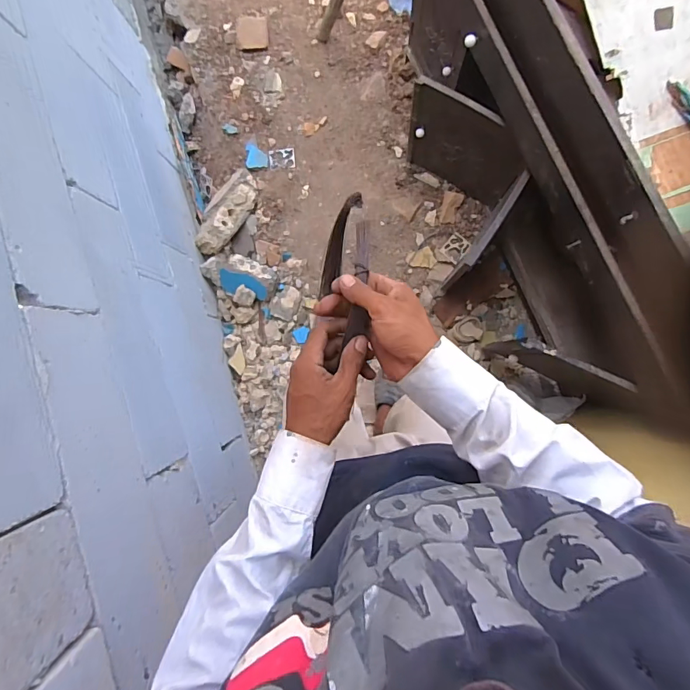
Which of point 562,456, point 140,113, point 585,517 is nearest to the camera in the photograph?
point 585,517

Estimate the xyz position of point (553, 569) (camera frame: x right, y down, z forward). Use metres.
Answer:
(0.117, 0.122, 0.261)

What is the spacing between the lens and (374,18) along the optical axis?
5.448 ft

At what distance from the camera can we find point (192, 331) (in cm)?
126.8

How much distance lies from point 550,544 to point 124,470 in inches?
28.36

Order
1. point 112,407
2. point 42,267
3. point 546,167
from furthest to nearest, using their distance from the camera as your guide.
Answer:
1. point 546,167
2. point 112,407
3. point 42,267

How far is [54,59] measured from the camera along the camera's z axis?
3.078 feet

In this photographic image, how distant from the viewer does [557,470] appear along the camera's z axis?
390 millimetres

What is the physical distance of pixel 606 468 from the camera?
1.304ft

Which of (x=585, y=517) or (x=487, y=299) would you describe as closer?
(x=585, y=517)

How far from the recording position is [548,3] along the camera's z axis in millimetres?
740

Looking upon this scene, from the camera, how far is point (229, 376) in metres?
1.514

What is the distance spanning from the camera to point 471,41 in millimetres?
953

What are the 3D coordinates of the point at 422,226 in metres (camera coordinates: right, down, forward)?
(0.276, -0.429, 1.514)

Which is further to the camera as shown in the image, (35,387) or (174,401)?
(174,401)

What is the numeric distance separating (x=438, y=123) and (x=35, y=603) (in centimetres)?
132.9

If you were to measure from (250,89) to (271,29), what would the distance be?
0.283 meters

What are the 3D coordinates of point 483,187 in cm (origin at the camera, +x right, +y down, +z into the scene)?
(46.5, -53.7, 141.5)

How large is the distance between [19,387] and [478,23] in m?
1.145

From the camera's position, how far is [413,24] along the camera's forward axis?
1406 millimetres

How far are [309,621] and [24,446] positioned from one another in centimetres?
48.9

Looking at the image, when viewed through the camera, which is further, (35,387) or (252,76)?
(252,76)

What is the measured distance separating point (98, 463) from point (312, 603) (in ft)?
1.801
